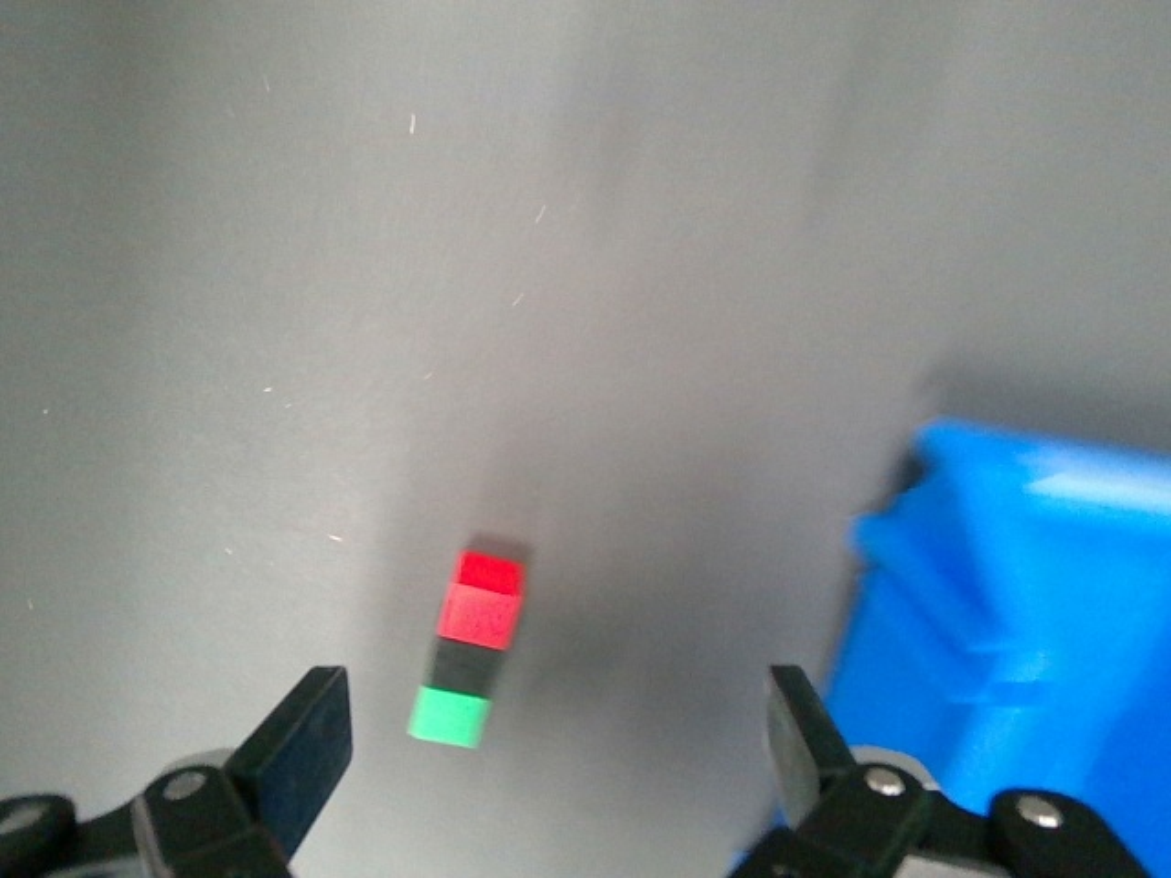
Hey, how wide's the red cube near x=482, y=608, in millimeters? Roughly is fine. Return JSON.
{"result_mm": 38}
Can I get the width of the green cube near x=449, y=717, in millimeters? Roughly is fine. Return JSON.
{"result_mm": 40}
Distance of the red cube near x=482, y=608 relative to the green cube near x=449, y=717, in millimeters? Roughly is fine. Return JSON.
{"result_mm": 70}
